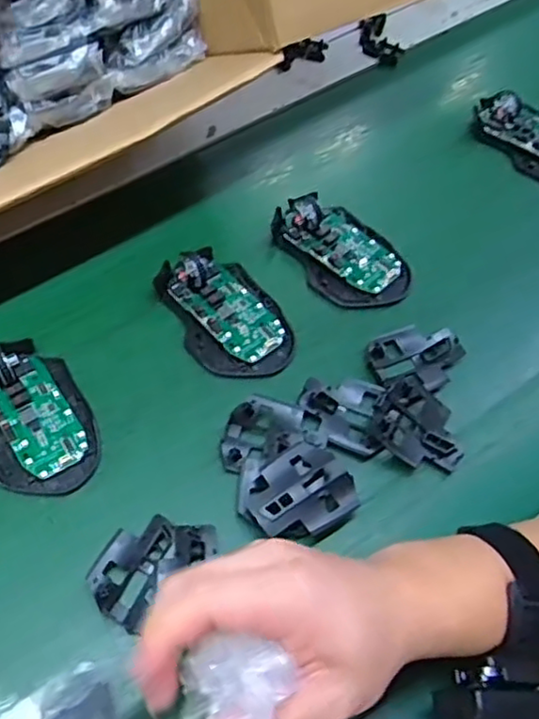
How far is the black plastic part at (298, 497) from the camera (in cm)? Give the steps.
Edge pixels: (239, 491), (357, 491)
True size ~ 7.2 cm
Size in pixels = 357 - 239 = 118 px
Focal length ~ 660 px
Distance = focal length * true size / size in pixels = 660 * 7.2 / 118 = 40.3 cm
